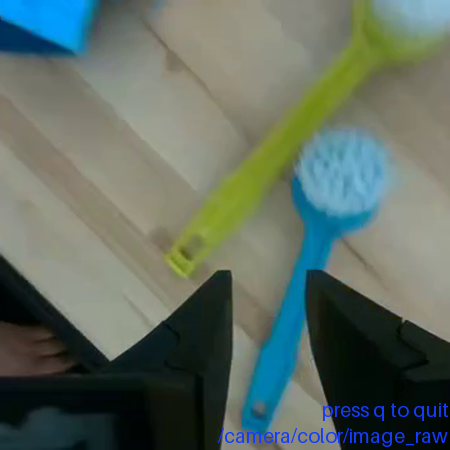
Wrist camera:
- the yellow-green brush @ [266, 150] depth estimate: 18.7 centimetres
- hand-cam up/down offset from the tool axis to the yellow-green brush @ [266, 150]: 2.2 centimetres up
